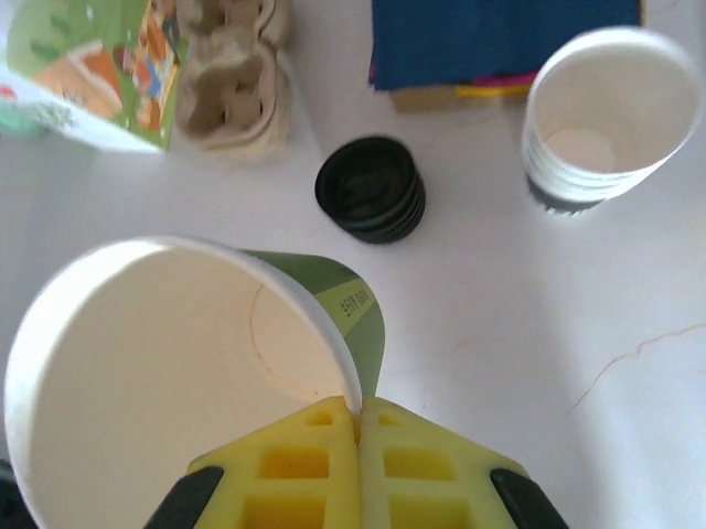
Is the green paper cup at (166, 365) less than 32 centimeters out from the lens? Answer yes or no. yes
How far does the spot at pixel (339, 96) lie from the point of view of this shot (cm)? 47.1 centimeters
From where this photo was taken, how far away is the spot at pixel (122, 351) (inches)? 5.0 inches
